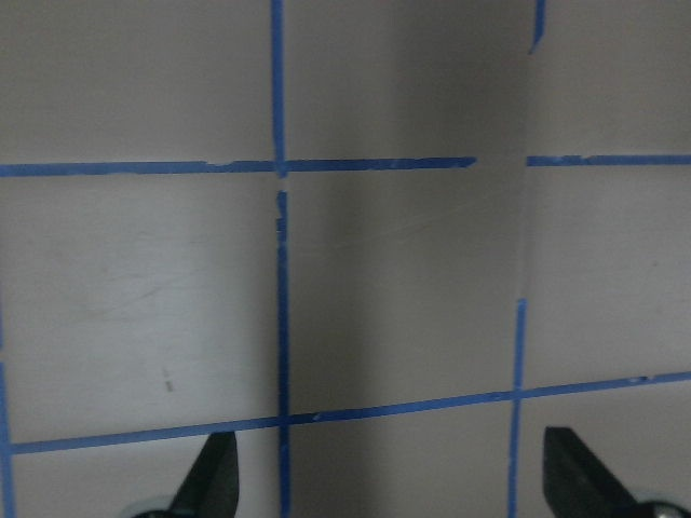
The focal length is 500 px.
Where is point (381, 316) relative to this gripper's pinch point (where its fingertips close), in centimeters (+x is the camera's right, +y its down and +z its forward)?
(2.0, -0.4, 32.2)

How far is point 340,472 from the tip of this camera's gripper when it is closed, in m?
0.37

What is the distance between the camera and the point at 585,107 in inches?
19.35

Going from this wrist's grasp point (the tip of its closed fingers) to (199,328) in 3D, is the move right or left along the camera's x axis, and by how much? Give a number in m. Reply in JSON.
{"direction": "left", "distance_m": 0.147}

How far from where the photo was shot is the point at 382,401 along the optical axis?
0.49 metres

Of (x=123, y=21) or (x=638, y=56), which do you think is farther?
(x=638, y=56)

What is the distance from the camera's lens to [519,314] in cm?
51.0

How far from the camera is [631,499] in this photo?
11.2cm

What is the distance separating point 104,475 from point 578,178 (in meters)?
0.53

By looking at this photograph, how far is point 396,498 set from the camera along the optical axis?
0.51 metres

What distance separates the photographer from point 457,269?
490 millimetres

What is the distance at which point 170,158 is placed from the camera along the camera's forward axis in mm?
428

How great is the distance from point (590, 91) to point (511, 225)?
0.497 feet

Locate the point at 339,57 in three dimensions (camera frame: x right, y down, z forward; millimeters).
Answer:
(-8, -180, 442)

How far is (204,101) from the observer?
1.401 feet

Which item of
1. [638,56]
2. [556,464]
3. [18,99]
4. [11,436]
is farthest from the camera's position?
[638,56]

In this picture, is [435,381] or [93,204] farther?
[435,381]

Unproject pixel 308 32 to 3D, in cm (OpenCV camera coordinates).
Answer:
(-3.5, -19.8, 43.4)

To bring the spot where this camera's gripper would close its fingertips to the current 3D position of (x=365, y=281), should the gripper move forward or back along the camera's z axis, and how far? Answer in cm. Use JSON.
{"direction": "forward", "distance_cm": 31.5}

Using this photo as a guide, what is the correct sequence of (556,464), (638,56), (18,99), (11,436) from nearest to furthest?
(556,464) < (18,99) < (11,436) < (638,56)

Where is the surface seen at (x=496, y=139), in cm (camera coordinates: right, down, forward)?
(14.1, -11.6, 47.9)

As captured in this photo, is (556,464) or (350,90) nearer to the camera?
(556,464)

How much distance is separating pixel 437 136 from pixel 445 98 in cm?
3.5

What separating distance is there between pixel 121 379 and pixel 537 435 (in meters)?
0.42

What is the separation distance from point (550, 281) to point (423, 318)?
0.14 metres

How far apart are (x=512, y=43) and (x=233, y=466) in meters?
0.46

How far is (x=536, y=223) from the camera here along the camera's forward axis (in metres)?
0.50
